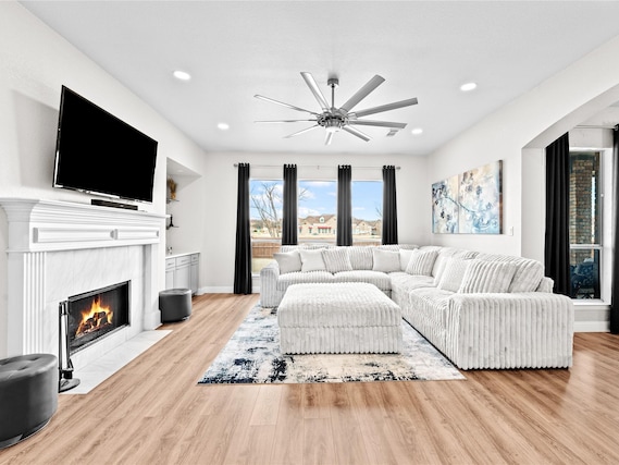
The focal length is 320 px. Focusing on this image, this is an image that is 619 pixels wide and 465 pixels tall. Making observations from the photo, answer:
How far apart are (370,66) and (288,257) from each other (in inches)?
128

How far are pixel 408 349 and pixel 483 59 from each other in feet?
8.80

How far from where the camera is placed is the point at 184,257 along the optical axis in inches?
210

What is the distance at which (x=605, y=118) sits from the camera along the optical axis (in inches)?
144

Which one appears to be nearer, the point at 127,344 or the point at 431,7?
the point at 431,7

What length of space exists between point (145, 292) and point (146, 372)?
1.42 m

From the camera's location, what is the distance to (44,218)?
7.40ft

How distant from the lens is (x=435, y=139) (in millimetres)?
5128

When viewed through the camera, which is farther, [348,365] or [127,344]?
[127,344]

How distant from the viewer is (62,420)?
202cm

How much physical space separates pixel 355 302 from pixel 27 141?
2.79 metres

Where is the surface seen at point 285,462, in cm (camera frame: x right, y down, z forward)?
(-12, 114, 161)

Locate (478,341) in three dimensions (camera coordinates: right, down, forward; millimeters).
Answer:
(1393, 896, 2598)

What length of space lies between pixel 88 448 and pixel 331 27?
9.88ft

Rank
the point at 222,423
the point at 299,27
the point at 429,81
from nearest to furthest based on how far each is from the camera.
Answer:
1. the point at 222,423
2. the point at 299,27
3. the point at 429,81

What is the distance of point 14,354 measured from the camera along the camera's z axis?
2116 mm

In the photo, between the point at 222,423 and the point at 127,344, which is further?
the point at 127,344

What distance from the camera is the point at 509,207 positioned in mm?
3651

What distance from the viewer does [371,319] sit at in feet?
9.56

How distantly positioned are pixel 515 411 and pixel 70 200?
361cm

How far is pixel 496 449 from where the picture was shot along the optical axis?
1.66 metres

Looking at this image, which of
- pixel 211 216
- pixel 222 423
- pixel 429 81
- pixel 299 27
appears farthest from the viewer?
pixel 211 216

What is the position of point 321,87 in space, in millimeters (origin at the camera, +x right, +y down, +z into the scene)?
(127, -1468, 3261)
